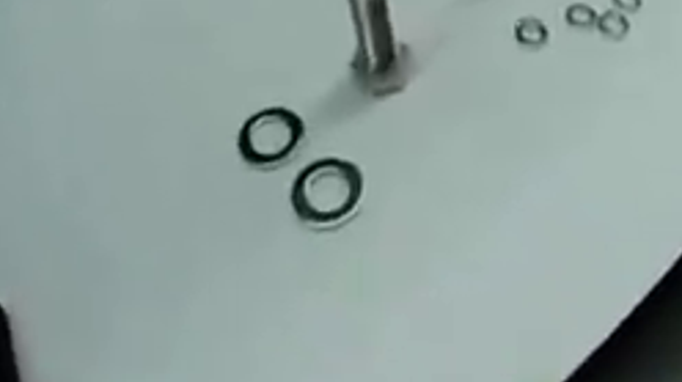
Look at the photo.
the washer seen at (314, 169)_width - 34 millimetres
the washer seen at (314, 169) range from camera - 283 millimetres
